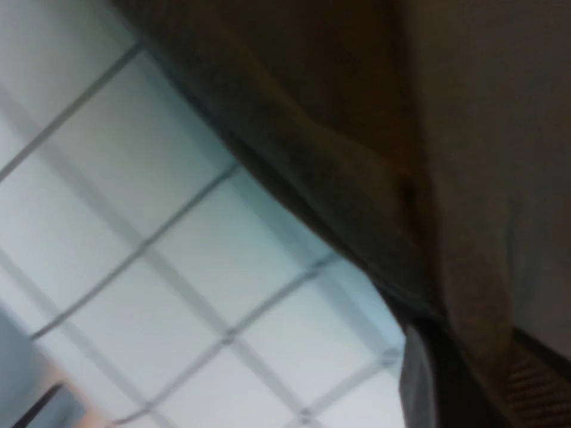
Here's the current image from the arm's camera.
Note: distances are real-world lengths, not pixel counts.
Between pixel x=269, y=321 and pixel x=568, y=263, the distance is 11 cm.
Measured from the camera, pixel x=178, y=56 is 16 cm away.
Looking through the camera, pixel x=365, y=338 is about 20 cm away.
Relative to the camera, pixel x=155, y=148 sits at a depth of 17 cm.
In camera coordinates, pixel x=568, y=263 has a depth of 20 cm.
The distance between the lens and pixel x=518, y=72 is 18 cm.
